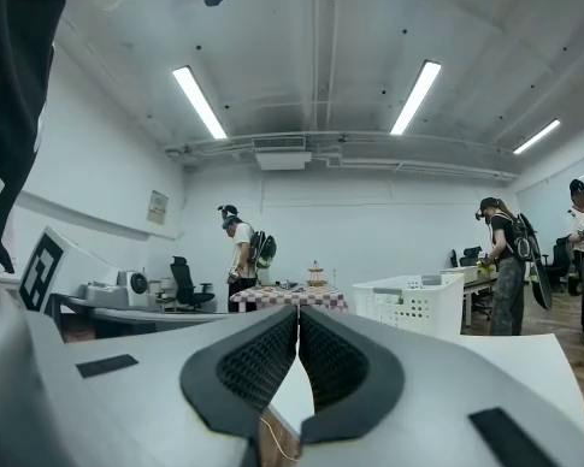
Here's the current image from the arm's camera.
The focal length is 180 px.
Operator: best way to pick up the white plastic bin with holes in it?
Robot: grip the rim on both sides
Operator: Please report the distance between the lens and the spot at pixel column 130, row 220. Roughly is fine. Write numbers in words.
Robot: two hundred thirty centimetres
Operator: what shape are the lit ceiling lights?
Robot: long thin rectangles
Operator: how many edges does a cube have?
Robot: 12 edges
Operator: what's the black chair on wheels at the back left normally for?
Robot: It's normally for sitting on while working at a desk.
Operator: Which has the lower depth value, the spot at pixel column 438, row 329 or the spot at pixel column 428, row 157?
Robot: the spot at pixel column 438, row 329
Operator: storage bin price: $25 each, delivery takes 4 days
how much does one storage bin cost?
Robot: One storage bin costs $25.
